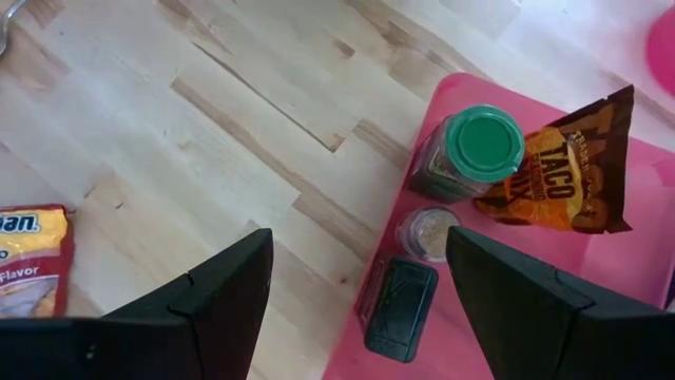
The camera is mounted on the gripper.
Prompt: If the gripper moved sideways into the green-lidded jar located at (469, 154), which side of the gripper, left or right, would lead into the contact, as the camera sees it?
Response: right

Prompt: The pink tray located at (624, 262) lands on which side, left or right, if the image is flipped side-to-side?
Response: left

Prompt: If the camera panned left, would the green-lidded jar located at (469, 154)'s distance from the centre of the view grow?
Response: yes

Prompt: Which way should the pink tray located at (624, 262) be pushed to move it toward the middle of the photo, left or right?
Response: left

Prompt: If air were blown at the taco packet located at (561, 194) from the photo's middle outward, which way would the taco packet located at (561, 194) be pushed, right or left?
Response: right

